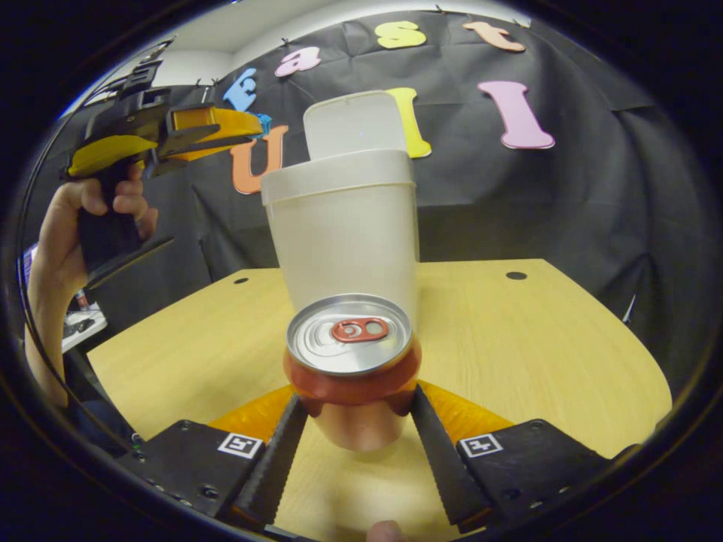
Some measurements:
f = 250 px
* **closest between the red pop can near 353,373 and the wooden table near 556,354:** the red pop can
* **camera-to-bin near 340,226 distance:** 28 cm
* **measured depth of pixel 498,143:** 49 cm
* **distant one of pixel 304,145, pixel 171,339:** pixel 304,145
